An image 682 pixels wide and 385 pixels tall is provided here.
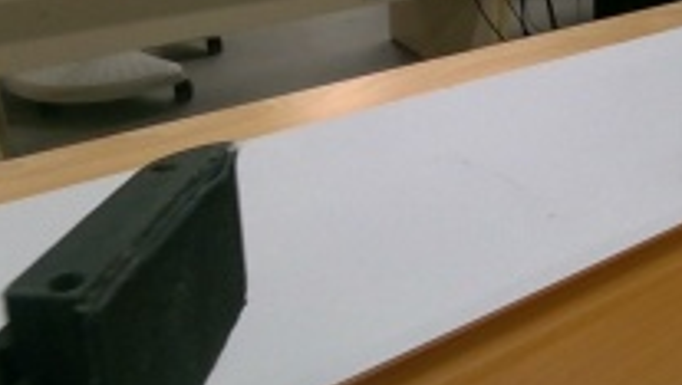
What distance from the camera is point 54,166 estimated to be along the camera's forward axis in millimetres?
476

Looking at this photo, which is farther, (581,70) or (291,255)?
(581,70)

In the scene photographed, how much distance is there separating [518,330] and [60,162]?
324mm

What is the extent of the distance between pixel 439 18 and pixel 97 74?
0.89 metres

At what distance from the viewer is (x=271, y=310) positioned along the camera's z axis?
31.7cm

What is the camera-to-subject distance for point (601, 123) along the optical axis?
1.438ft

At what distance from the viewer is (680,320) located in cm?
28.2

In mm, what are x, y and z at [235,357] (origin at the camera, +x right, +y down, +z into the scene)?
(-40, 64, 297)

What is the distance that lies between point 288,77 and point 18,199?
162.8cm

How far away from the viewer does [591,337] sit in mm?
280

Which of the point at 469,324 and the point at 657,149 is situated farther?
the point at 657,149

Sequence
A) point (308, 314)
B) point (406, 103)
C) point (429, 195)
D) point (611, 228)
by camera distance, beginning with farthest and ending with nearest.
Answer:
point (406, 103) → point (429, 195) → point (611, 228) → point (308, 314)

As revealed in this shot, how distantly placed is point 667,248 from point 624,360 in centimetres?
7.4

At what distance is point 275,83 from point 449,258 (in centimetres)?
170.4

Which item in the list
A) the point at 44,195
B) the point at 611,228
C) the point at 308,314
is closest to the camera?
the point at 308,314

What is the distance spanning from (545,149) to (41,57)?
1.18 m

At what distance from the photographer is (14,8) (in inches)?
51.35

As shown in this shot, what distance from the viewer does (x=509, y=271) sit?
0.32m

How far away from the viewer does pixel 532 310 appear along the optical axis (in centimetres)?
28.9

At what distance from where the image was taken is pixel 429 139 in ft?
1.44

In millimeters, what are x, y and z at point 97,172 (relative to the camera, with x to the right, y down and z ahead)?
(-147, -13, 466)

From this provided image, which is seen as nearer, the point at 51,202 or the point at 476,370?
the point at 476,370

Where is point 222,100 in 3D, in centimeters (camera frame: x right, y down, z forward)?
(-30.2, -24.4, 192.4)
